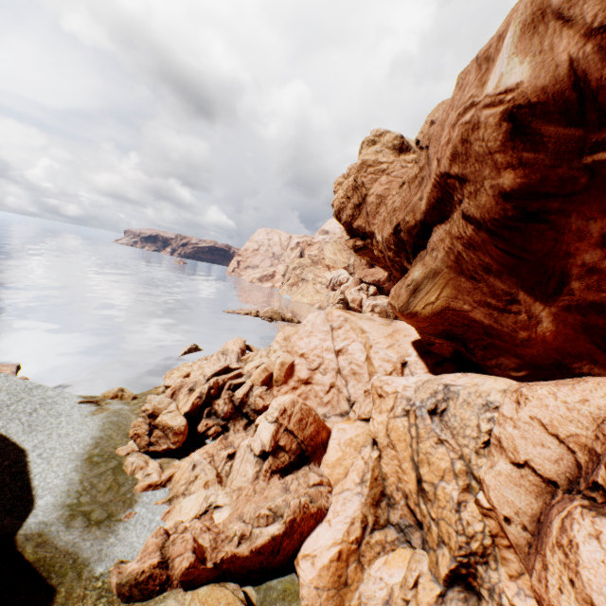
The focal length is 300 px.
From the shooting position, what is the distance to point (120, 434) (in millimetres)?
19344

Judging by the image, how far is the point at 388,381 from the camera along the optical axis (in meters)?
15.8

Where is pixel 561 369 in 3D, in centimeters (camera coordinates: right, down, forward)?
(934, 241, 1093)

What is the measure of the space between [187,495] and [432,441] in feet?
40.6

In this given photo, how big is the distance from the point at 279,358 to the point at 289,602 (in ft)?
43.5

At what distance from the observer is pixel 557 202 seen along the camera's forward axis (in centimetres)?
873

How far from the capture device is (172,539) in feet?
38.6

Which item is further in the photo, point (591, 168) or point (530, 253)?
point (530, 253)

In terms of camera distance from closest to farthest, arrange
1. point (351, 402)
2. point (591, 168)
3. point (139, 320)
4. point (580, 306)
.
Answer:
point (591, 168) → point (580, 306) → point (351, 402) → point (139, 320)

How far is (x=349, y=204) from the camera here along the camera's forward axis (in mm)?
50875

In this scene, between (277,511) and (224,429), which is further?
(224,429)

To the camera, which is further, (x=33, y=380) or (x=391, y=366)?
(x=33, y=380)

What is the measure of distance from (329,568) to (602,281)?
47.2 feet

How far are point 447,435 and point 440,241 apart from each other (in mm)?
7827

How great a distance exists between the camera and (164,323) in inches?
1912

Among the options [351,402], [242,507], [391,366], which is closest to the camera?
[242,507]

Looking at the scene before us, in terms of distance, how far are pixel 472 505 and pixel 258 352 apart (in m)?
17.3

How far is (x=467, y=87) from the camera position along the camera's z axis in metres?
10.7

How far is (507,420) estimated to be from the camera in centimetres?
1077

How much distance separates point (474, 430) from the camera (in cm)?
1148

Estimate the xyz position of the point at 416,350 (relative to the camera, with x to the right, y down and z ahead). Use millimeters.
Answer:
(6862, 2900, 18375)

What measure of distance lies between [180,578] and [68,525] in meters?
5.62

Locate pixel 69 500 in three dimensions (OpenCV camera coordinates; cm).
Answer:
(-1074, 908, 1394)
